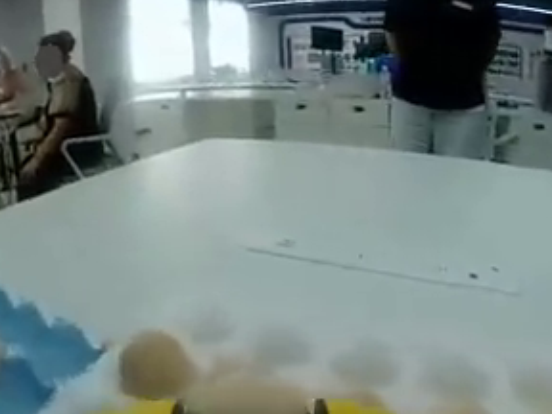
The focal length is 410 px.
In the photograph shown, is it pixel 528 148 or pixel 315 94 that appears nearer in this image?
pixel 528 148

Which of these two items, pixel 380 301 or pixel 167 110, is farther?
pixel 167 110

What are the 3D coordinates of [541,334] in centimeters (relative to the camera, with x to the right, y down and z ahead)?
(21.4, 10.0, 26.1)

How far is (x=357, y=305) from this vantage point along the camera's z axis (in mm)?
322

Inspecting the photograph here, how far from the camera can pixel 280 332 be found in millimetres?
243

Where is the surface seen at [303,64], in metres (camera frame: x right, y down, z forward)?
(0.467, -2.295, 6.210)

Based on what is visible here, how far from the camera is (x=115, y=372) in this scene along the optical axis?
0.650 feet

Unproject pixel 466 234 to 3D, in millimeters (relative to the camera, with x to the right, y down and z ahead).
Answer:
(232, 33, 452)

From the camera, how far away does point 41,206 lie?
586 mm

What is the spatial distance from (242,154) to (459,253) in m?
0.593

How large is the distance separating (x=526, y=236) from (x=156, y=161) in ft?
2.389

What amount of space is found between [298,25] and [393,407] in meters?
6.674

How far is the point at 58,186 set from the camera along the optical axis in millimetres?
1827

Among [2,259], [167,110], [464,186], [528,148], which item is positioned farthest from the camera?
[167,110]

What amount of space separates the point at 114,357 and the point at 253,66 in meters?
6.440

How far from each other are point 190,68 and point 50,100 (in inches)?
165.81

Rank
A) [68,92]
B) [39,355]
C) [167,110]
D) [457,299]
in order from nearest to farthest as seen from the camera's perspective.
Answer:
[39,355]
[457,299]
[68,92]
[167,110]

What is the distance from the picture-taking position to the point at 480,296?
324mm

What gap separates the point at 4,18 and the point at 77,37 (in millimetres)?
1232

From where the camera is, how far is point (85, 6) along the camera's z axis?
3.513 m

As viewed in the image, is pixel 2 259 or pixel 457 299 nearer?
pixel 457 299

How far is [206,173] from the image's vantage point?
73.8 centimetres

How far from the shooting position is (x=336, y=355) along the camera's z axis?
22.1 cm
